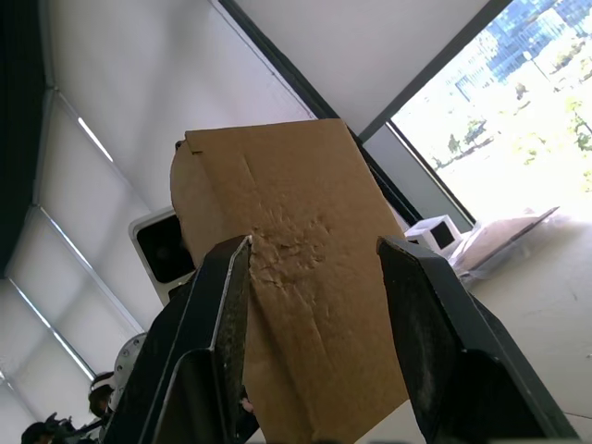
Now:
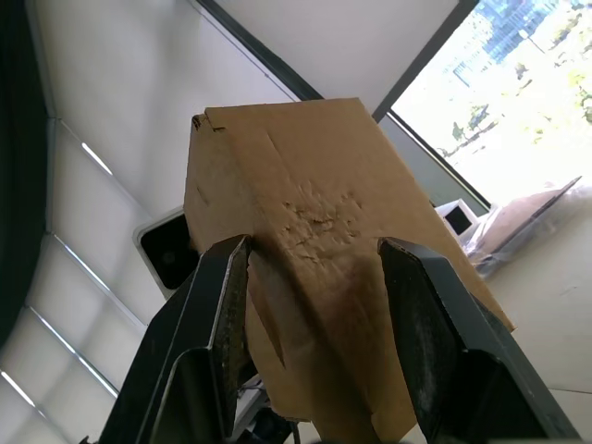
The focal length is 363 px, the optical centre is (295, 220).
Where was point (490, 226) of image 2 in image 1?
[471, 244]
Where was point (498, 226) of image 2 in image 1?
[478, 245]
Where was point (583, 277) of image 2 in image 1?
[549, 303]
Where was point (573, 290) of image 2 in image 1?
[538, 315]
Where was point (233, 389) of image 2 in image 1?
on the gripper
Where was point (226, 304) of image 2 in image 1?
on the gripper
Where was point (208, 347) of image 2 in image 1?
on the gripper
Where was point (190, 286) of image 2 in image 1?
on the gripper
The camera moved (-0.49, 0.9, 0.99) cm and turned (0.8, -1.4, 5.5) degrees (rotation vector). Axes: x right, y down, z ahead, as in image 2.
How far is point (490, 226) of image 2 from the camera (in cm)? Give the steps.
Match in image 1: (471, 244)
Lens distortion: small
With the camera's turn undone = (471, 244) rotated by (-0.8, 1.4, -5.5) degrees = (484, 232)
Shift in x = 484 - 490 = -6 px, too small to triangulate
Estimated depth ≈ 53.3 cm
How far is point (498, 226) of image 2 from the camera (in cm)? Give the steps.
Match in image 1: (478, 245)
Lens distortion: small
With the camera's turn undone = (478, 245) rotated by (-0.8, 1.4, -5.5) degrees = (491, 232)
Shift in x = 491 - 498 = -7 px, too small to triangulate
Estimated depth ≈ 52.3 cm
